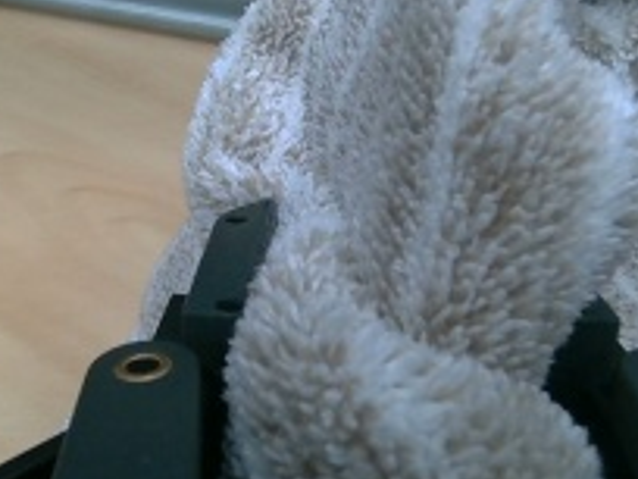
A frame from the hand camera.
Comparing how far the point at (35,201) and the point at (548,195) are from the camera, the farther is the point at (35,201).
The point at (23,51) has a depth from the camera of 259 mm.
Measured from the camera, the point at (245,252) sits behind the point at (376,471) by 27 mm.
